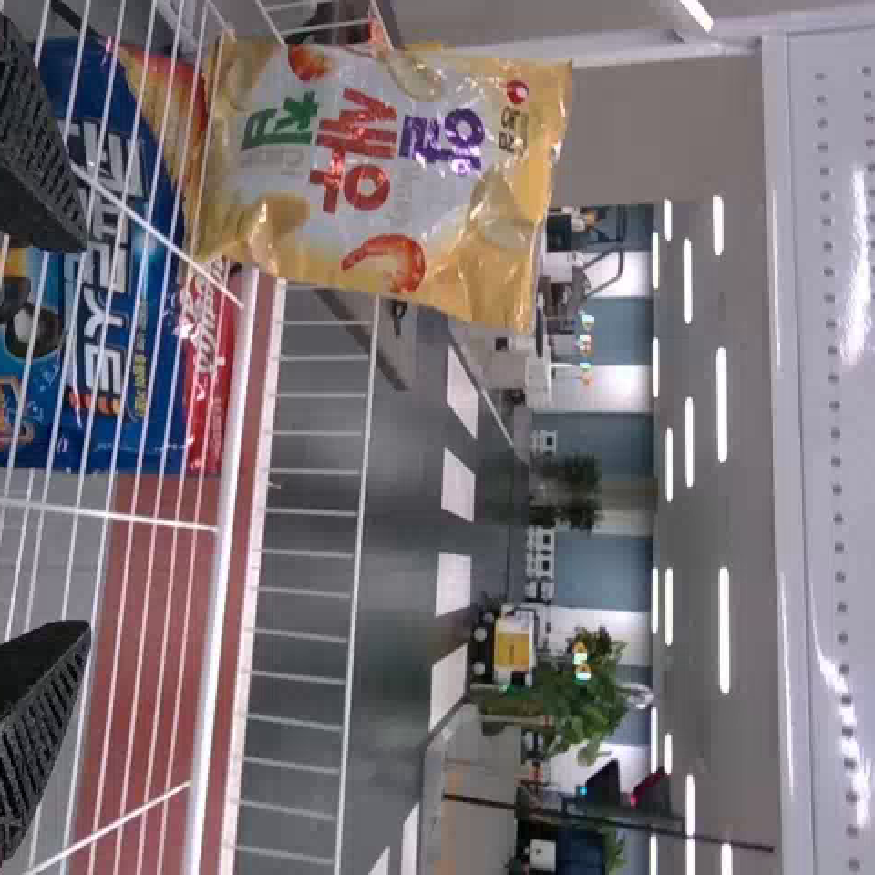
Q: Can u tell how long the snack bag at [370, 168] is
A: About 22.1 cm.
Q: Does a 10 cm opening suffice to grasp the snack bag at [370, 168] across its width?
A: No.
